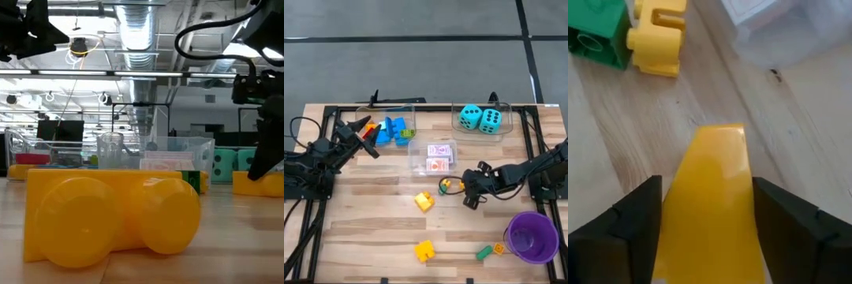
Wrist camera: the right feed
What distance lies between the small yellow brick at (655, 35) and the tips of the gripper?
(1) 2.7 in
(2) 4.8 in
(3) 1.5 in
1
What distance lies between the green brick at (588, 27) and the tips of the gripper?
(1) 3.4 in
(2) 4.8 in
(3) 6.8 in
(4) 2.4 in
1
